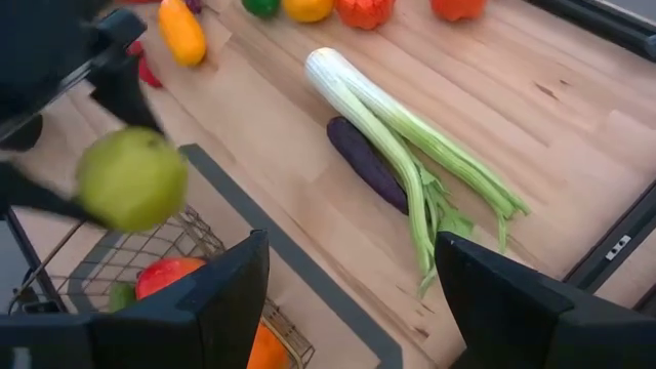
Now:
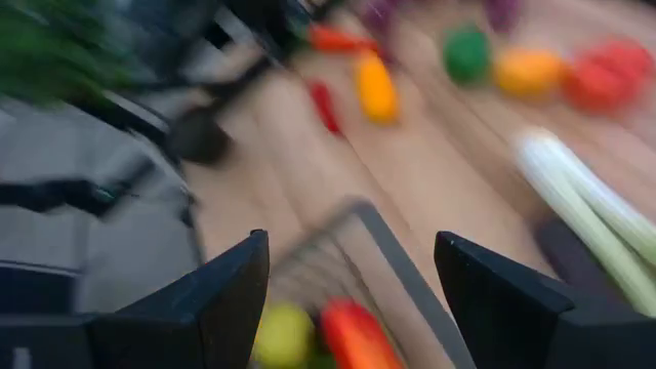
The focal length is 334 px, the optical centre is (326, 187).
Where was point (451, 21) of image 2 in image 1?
out of view
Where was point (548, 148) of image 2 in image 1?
[327, 61]
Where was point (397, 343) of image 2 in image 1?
hidden
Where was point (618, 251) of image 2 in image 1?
[383, 135]
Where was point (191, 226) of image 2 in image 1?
[7, 215]
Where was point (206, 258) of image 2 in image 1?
[34, 247]
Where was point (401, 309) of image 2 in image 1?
[238, 233]
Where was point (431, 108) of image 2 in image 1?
[239, 44]
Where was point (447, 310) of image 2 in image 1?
[276, 221]
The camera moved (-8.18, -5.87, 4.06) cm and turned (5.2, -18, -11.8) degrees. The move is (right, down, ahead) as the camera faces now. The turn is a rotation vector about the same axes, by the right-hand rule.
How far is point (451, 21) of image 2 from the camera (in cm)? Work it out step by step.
Match in image 1: out of view, so can't triangulate
Depth by eye ≈ 54.0 cm
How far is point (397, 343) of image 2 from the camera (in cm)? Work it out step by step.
Match in image 1: hidden, so can't triangulate
Depth by eye ≈ 39.3 cm
